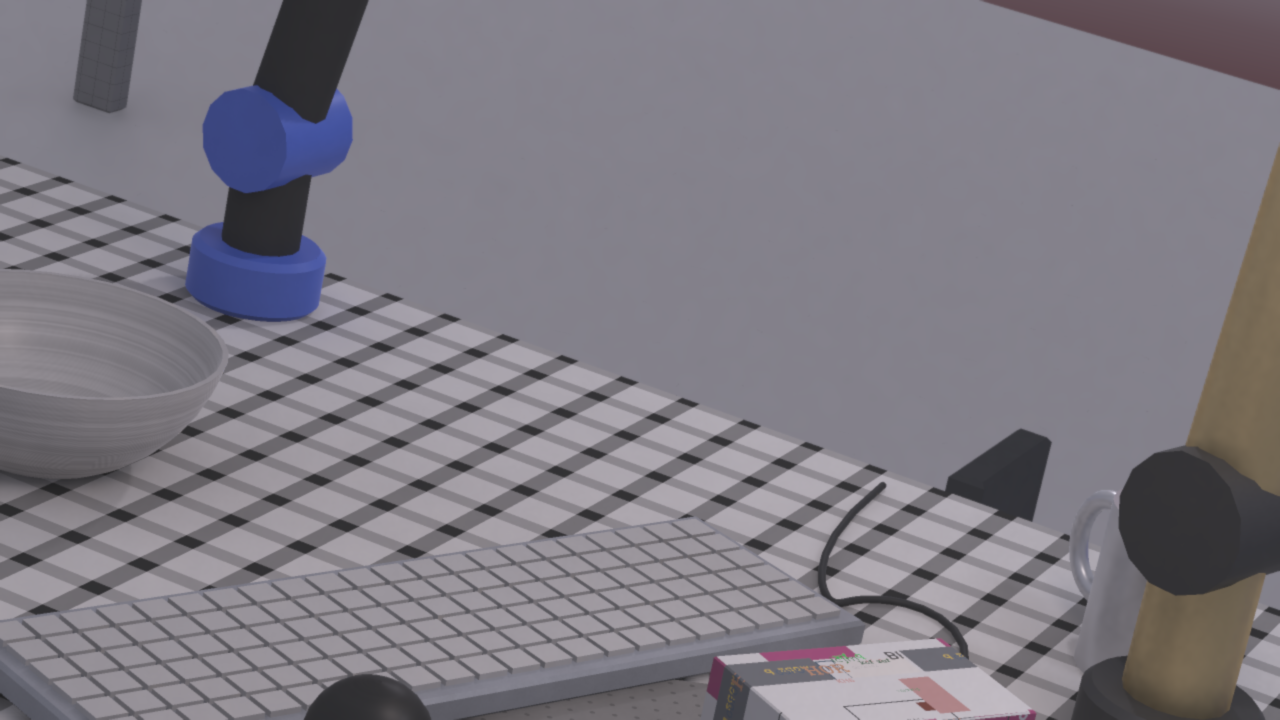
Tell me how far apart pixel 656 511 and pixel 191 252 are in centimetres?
34.2

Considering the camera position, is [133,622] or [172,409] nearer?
[133,622]

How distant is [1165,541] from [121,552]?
19.32 inches

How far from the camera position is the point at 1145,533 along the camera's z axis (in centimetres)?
165.9

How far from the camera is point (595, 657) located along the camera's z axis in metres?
1.66

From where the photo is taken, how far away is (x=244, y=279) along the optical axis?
6.667 ft

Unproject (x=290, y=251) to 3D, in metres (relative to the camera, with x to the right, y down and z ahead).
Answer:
(-0.199, -0.062, 2.053)

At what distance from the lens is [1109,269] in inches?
194.72

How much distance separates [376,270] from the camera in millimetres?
4365

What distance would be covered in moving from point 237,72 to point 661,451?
3.16 m

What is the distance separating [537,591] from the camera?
171.5cm

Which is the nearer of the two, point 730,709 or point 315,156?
point 730,709

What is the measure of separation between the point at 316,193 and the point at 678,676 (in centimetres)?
296.5

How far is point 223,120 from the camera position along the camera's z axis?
2021mm

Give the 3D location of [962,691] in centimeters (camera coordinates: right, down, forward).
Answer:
(13.9, 14.3, 155.7)

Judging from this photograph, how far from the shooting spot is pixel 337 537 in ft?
5.84

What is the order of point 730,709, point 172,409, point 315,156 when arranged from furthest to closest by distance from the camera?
point 315,156
point 172,409
point 730,709

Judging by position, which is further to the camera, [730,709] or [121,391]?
[121,391]

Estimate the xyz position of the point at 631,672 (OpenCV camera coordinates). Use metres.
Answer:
(-0.004, 0.144, 1.668)

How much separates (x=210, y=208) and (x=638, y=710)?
2.88 metres

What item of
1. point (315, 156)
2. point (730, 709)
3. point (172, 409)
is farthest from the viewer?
point (315, 156)

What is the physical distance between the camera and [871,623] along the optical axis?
180.4 centimetres

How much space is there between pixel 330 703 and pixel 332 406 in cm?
47.0
